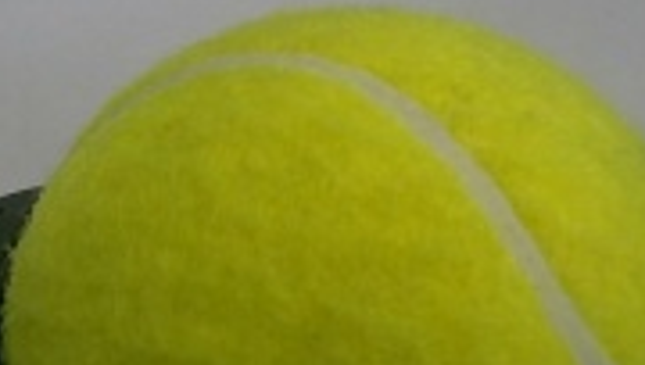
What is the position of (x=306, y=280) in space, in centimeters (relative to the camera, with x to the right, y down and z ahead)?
(-0.1, 0.6, 4.9)

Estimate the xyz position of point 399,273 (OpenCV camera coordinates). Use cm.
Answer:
(0.5, 0.6, 4.9)

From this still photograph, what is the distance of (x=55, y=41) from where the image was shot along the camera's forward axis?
246 mm

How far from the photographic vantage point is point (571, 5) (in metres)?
0.340

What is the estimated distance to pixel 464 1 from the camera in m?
0.319

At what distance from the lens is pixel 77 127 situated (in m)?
0.235

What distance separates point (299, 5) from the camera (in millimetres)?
288

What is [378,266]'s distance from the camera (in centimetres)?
4.9

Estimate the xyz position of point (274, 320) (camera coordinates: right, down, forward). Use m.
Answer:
(-0.003, 0.009, 0.049)

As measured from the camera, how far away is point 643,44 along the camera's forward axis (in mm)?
345

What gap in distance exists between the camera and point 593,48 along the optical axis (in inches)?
13.08

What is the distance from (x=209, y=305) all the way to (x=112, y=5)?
230 millimetres

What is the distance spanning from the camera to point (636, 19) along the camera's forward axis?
1.148 feet
